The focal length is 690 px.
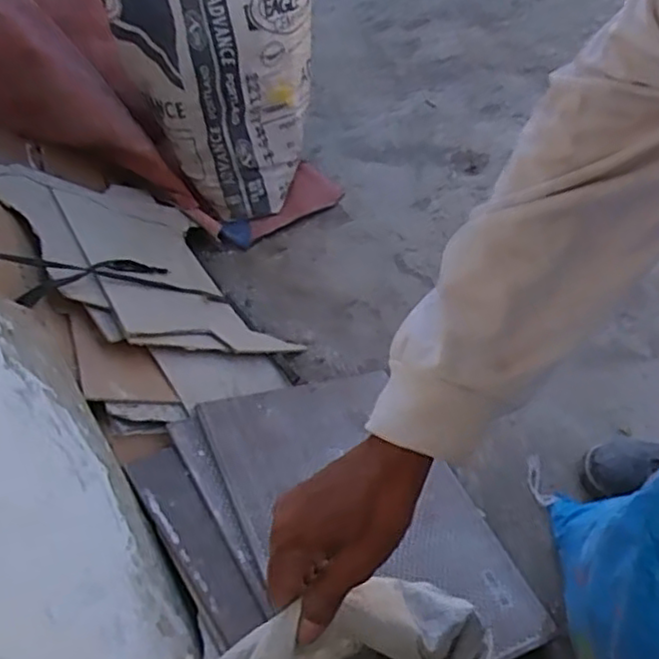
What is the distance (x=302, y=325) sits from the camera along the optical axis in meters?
1.18

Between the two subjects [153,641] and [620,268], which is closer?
[620,268]

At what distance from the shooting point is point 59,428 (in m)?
0.80

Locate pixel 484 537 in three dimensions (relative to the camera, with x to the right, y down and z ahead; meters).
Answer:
(0.202, 0.268, 0.881)

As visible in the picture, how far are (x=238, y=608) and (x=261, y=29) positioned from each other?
2.986 feet

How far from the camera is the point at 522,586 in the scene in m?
0.82

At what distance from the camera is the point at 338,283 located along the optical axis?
1.23 metres

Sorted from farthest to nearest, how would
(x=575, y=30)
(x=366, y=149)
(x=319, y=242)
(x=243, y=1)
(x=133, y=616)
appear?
(x=575, y=30) > (x=366, y=149) > (x=319, y=242) > (x=243, y=1) > (x=133, y=616)

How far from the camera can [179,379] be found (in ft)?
3.20

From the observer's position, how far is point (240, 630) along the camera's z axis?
28.54 inches

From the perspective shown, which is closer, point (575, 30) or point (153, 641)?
point (153, 641)

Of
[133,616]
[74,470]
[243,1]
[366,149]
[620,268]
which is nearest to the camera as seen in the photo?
[620,268]

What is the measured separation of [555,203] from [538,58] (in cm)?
153.3

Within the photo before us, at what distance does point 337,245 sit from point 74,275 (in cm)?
49.0

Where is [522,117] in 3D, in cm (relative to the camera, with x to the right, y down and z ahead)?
(43.7, -48.0, 149.5)

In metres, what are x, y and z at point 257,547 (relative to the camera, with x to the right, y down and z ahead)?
(-0.078, 0.245, 0.799)

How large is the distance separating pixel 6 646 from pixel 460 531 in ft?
1.76

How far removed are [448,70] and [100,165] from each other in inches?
34.27

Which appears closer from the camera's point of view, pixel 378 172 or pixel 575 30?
pixel 378 172

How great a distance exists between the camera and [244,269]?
128.0 cm

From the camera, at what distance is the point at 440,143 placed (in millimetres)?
1474

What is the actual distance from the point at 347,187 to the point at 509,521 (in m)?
0.76

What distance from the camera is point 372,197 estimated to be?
1.37 meters
